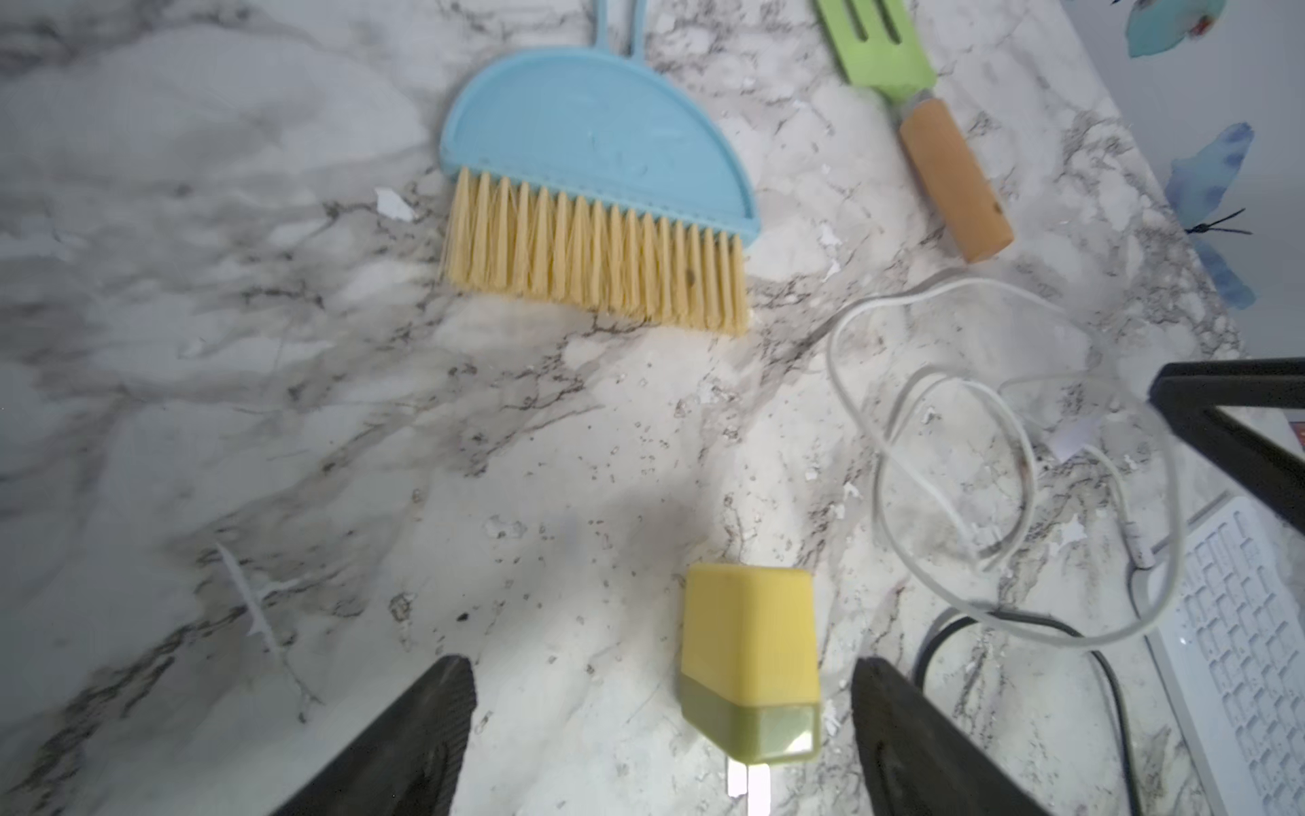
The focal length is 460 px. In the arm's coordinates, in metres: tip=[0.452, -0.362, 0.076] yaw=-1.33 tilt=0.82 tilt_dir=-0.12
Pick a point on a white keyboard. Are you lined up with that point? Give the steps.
White keyboard: at (1198, 644)
Where the gripper would land if lowered straight down: (594, 634)
Error right in the image ~ 0.337 m
Error up in the image ~ -0.022 m
Image right, in the arm's axes = (cos(yaw), sin(yaw)) = (cos(-1.33), sin(-1.33)) = (0.238, -0.971)
Image up, in the arm's axes = (-sin(yaw), cos(yaw)) = (0.971, 0.238)
Move = error right * image right + error up * image up = 0.337 * (0.238, -0.971) + (-0.022) * (0.971, 0.238) = (0.059, -0.332) m
Goal = tip + move = (0.452, -0.362) + (0.059, -0.332) = (0.511, -0.694) m
Length of the move = sqrt(0.059**2 + (-0.332)**2) = 0.337 m
Lined up (within 0.02 m)? 0.337 >= 0.02, so no
